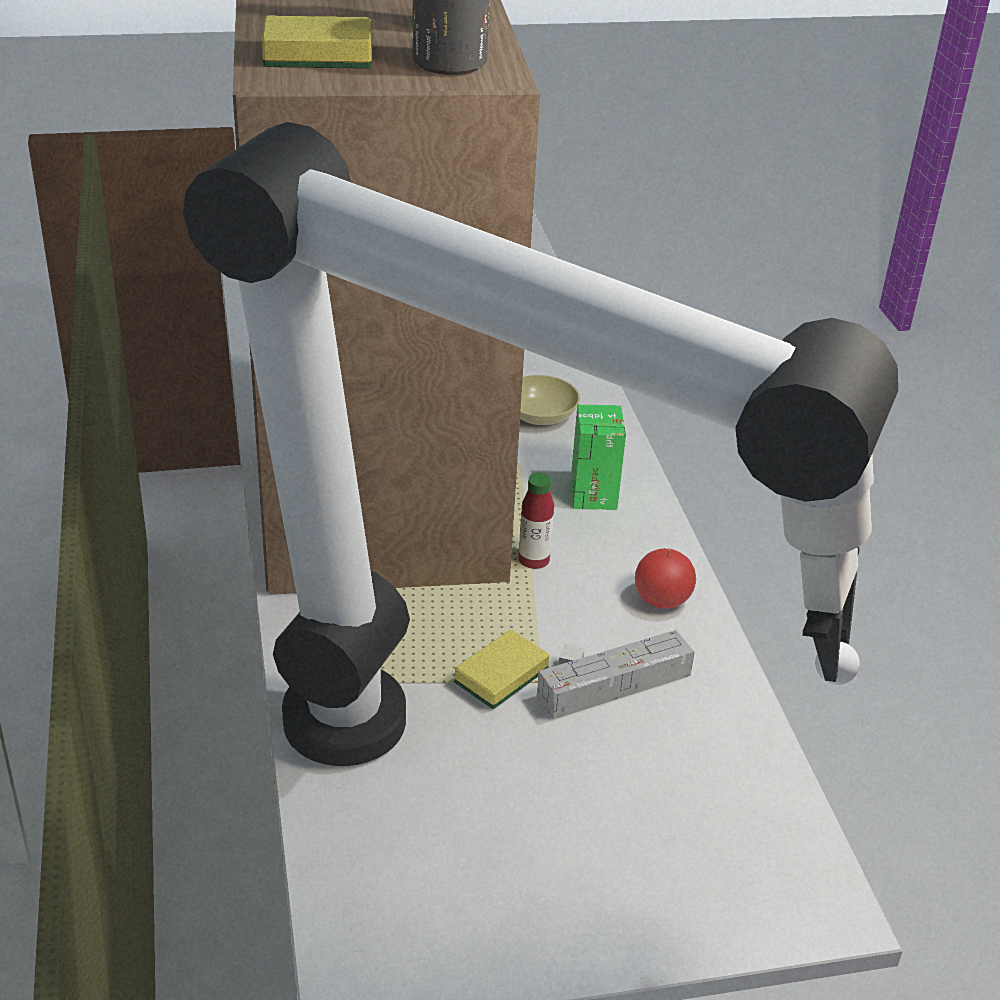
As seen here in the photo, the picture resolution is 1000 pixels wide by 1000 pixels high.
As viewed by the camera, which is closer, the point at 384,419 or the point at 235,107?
the point at 235,107

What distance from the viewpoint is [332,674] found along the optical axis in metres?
1.555

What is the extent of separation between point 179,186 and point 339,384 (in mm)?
1815

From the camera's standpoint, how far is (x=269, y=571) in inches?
72.28

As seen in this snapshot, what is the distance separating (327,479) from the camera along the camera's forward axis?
4.748 feet

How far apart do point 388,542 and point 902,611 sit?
171.0 cm

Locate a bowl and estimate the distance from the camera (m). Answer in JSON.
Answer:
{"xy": [547, 399], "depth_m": 2.248}

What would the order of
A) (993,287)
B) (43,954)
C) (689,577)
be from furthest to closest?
(993,287), (689,577), (43,954)

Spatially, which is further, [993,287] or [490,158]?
[993,287]

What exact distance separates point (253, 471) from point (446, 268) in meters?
0.904

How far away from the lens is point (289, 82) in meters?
1.505

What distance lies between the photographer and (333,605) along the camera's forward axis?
1530 mm

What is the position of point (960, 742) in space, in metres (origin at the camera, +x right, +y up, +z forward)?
(0.909, -0.479, 2.878)

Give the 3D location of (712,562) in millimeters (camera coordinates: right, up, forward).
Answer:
(481, -142, 3300)

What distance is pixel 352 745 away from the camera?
1.612 metres

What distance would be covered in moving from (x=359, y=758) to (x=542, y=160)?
12.249 ft

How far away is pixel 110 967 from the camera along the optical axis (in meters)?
1.691

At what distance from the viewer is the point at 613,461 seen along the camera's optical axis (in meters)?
1.987
